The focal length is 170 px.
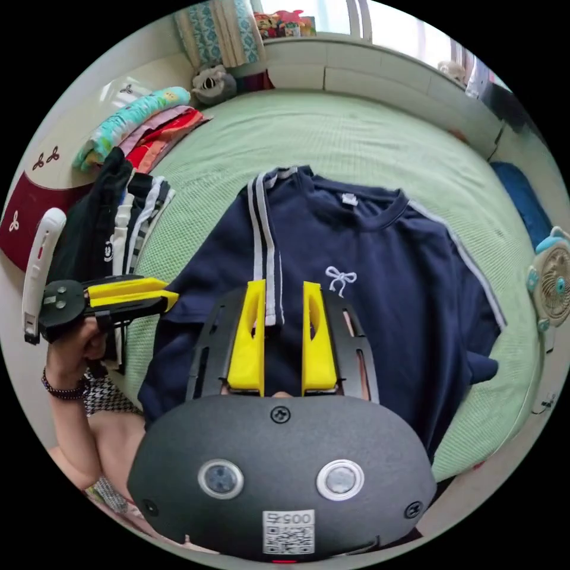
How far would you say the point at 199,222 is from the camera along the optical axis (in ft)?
0.889

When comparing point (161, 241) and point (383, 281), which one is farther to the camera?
point (161, 241)

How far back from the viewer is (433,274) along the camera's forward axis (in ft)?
0.604

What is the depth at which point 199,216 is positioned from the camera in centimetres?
27.5

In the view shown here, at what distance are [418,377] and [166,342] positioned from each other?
14.27 inches

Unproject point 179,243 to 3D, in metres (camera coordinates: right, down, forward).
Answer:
(-0.197, -0.086, 0.264)

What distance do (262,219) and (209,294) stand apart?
12.9cm

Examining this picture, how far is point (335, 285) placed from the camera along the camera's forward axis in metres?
0.217

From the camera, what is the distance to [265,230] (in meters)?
0.225

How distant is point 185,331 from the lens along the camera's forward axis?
20.7 centimetres

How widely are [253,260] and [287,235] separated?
66 mm

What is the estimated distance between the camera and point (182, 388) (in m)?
0.186

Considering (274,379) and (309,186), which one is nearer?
(274,379)

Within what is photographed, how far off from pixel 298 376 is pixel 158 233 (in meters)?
0.374

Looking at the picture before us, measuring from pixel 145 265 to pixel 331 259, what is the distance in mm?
349

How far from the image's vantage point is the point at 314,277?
0.223m

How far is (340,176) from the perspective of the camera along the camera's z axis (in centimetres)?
27.4

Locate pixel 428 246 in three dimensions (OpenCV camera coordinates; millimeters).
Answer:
(221, -67, 196)

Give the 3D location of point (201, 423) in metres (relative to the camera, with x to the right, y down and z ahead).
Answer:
(-0.029, 0.045, 0.041)

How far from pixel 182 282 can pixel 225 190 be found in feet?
0.671

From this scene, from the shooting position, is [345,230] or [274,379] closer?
[274,379]
